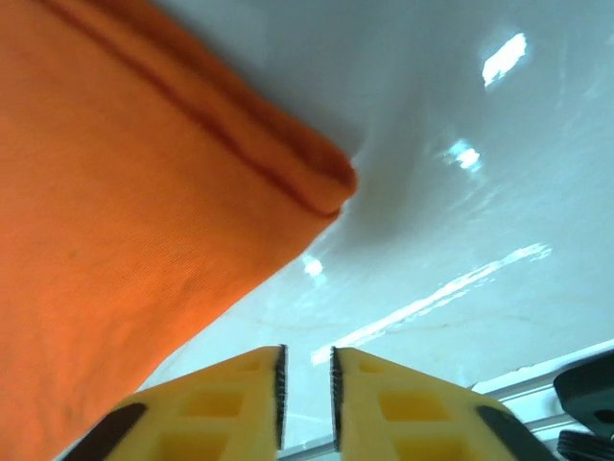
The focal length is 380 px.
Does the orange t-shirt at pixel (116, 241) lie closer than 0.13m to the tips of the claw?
Yep
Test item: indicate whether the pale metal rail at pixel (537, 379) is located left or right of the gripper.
right
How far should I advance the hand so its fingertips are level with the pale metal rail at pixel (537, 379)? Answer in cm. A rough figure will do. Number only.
3
